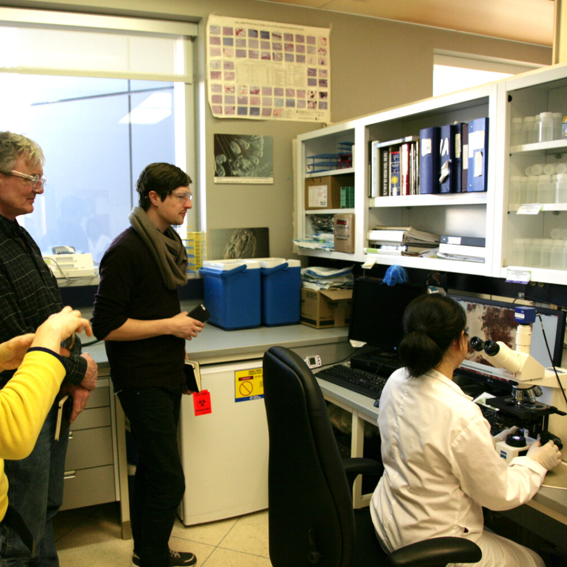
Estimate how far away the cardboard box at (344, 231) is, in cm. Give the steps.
Opposite edges: (344, 213), (344, 252)
True size ≈ 21.3 cm
Size in the image = 252 − 213 = 39 px
Focal length ≈ 510 px
Depth = focal length × true size ÷ size in the image = 510 × 21.3 ÷ 39 = 278.5 cm
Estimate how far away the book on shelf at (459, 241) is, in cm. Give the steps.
Opposite edges: (439, 239), (485, 242)
True size ≈ 18.7 cm
Size in the image = √((485 − 439)² + (242 − 239)²) = 46 px
Depth = focal length × true size ÷ size in the image = 510 × 18.7 ÷ 46 = 207.3 cm
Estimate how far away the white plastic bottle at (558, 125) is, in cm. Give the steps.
Opposite edges: (557, 112), (557, 139)
True size ≈ 9.7 cm
Size in the image = 139 − 112 = 27 px
Depth = focal length × true size ÷ size in the image = 510 × 9.7 ÷ 27 = 183.2 cm
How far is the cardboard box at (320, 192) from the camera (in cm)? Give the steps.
Opposite edges: (304, 192), (339, 192)
True size ≈ 20.1 cm
Size in the image = 339 − 304 = 35 px
Depth = focal length × true size ÷ size in the image = 510 × 20.1 ÷ 35 = 292.9 cm
